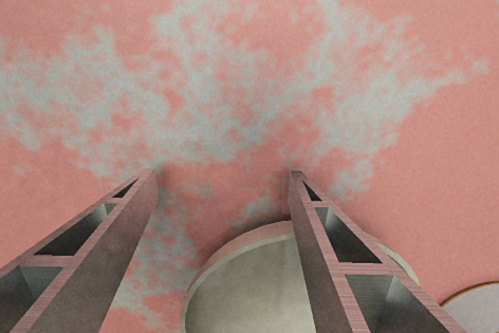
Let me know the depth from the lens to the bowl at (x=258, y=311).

Roughly 18.4 cm.

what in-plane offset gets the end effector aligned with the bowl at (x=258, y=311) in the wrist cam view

Right by 2.2 cm, down by 11.8 cm.

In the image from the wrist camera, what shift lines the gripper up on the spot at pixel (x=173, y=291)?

Left by 3.8 cm, down by 10.1 cm.

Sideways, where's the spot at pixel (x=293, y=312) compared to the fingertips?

Right by 4.8 cm.

